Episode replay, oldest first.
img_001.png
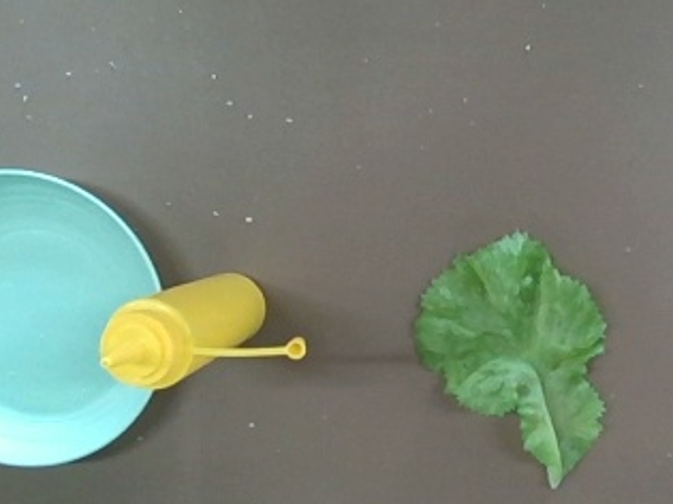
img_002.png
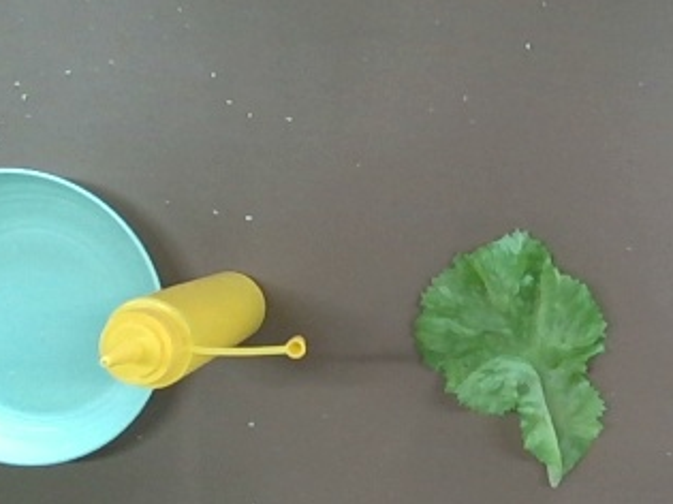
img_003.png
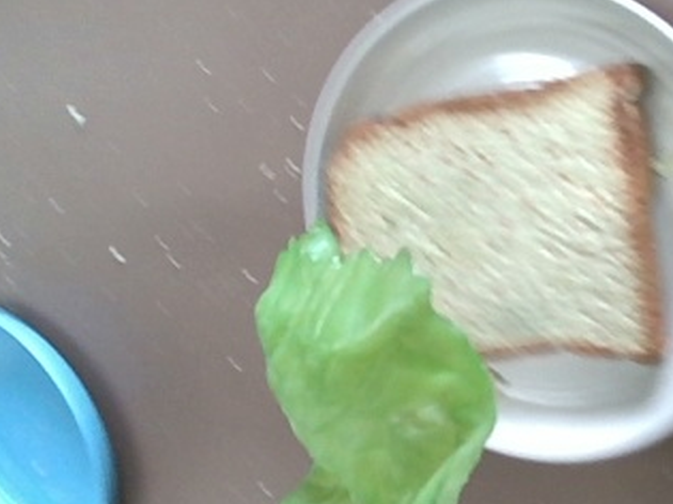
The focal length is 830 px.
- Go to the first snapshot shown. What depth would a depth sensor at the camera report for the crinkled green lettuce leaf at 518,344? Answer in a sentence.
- The crinkled green lettuce leaf at 518,344 sits 21.1 inches from the camera.
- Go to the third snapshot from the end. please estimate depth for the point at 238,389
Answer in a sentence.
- The depth of the point at 238,389 is 23.0 inches.
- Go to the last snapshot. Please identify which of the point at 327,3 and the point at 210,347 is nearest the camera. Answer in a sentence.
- When the point at 327,3 and the point at 210,347 are compared by distance to the camera, the closer is the point at 327,3.
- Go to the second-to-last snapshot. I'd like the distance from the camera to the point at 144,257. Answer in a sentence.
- The point at 144,257 sits 22.2 inches from the camera.
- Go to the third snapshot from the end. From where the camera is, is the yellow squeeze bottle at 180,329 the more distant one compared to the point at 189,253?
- No.
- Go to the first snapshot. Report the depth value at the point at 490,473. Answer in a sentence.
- Looking through the camera, the point at 490,473 is about 21.9 inches away.
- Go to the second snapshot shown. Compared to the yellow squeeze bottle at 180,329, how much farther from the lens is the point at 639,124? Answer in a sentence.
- The depth of the point at 639,124 exceeds that of the yellow squeeze bottle at 180,329 by 3.2 inches.
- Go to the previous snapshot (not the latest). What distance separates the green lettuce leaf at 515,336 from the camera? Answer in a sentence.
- The depth of the green lettuce leaf at 515,336 is 21.0 inches.
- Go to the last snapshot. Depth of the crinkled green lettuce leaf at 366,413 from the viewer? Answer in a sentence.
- The depth of the crinkled green lettuce leaf at 366,413 is 6.7 inches.
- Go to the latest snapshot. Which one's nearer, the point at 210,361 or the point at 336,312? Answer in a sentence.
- From the camera's viewpoint, the closer of the point at 210,361 and the point at 336,312 is the point at 336,312.
